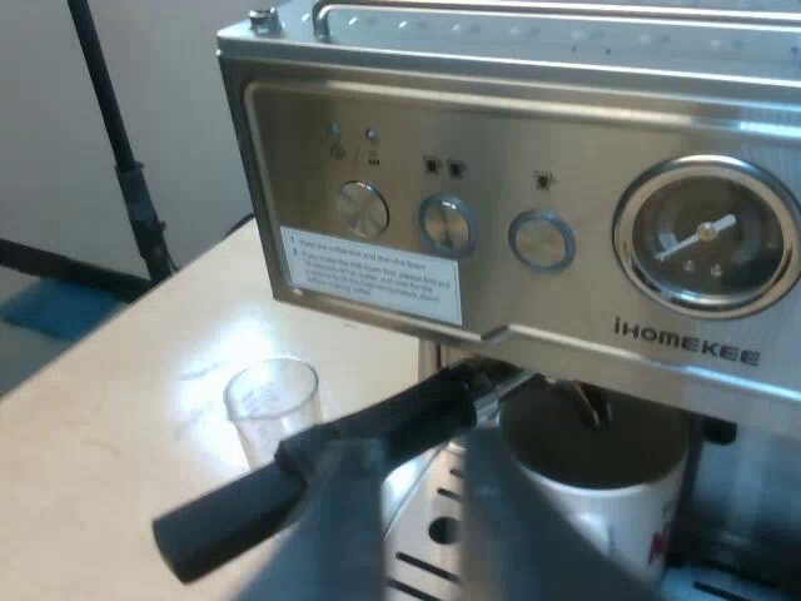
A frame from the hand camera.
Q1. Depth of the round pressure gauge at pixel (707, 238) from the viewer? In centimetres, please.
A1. Approximately 20.0 cm

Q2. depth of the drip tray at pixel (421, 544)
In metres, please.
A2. Approximately 0.400 m

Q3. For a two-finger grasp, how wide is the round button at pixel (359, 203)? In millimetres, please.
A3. Approximately 19 mm

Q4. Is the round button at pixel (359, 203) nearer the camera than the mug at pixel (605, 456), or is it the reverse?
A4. The round button

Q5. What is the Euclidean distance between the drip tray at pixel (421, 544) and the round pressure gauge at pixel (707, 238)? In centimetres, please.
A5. Approximately 25.5 cm

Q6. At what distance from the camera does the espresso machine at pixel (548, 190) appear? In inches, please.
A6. Approximately 8.3 in

